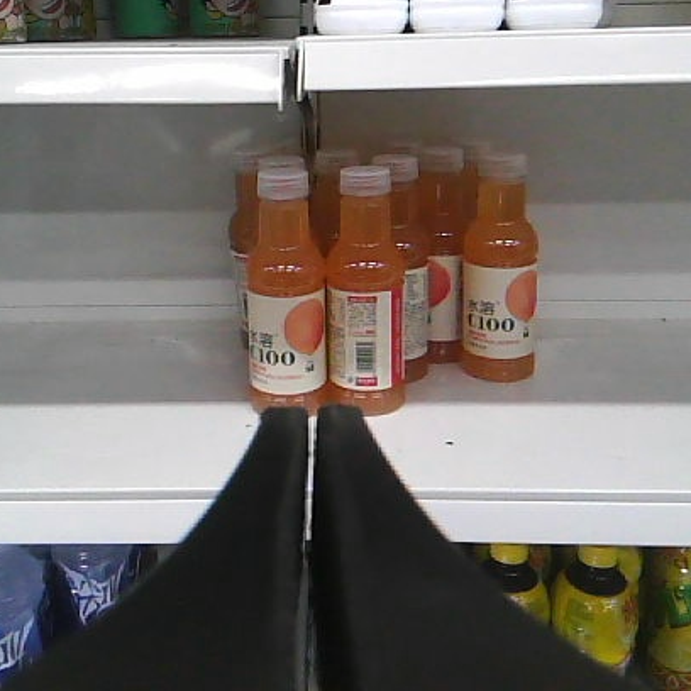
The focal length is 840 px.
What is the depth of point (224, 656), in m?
0.061
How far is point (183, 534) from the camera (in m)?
0.571
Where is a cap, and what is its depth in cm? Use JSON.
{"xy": [359, 182], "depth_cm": 64.1}
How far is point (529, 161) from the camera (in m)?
0.842
